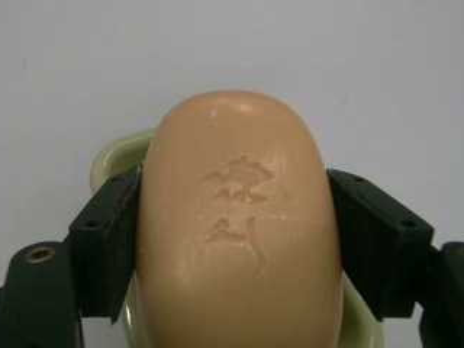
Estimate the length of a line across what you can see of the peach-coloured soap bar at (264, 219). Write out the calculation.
True size ≈ 5.1 cm
Edges: (139, 219), (334, 219)
Size in pixels = 334 − 139 = 195 px
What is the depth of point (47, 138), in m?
0.18
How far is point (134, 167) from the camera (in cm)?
14.8
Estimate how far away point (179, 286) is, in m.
0.07
